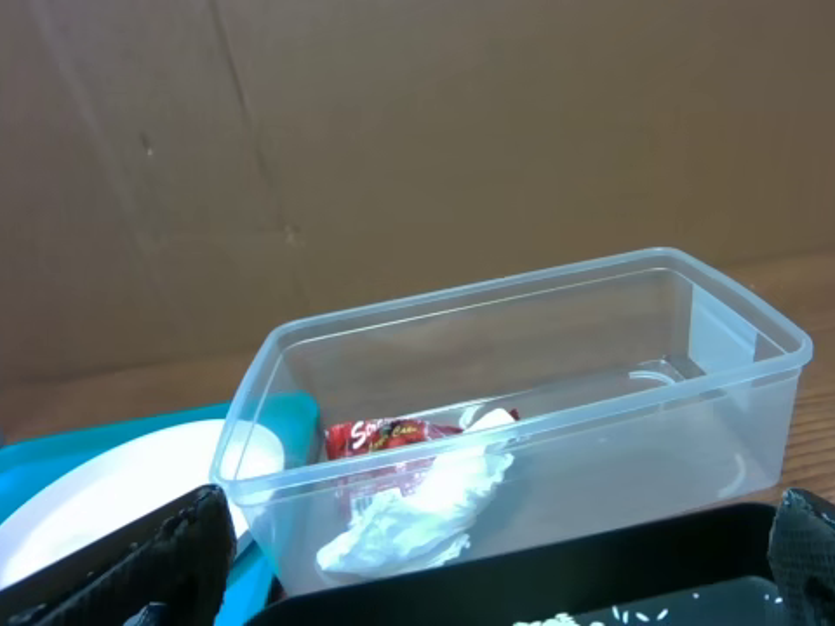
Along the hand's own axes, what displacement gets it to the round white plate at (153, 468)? left: 0.262 m, down: 0.212 m, forward: 0.260 m
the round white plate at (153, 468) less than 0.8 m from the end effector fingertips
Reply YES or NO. YES
